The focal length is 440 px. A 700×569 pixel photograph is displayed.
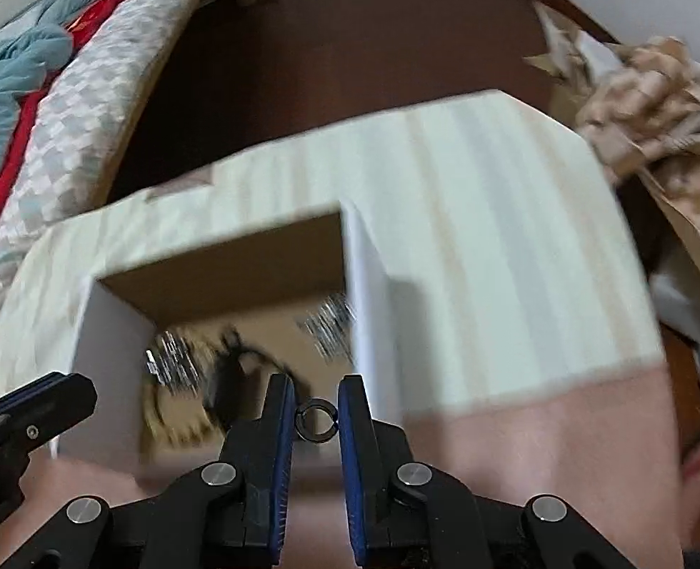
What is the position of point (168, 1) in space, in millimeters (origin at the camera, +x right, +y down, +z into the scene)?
(-469, -754, 922)

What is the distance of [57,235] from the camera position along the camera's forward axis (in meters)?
0.418

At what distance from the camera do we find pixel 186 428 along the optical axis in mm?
253

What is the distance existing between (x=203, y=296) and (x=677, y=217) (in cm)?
52.3

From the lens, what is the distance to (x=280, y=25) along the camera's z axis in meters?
1.556

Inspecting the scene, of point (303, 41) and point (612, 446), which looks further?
point (303, 41)

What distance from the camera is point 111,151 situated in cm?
60.4

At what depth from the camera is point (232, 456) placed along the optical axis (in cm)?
8.4

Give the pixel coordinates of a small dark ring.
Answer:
[316,421]

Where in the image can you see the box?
(376,305)

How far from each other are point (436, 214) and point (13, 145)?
69.0 centimetres

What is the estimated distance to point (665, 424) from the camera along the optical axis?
0.174 metres

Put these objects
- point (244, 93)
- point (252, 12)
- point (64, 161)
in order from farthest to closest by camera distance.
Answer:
1. point (252, 12)
2. point (244, 93)
3. point (64, 161)

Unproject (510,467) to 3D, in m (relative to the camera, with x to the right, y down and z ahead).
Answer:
(0.079, 0.088, 0.191)

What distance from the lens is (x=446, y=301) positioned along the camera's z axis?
0.248 m

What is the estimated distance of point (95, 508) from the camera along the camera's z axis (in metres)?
0.058

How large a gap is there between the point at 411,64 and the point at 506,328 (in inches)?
44.45

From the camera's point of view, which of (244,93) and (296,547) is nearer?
(296,547)

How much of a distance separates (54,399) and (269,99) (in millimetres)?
1285
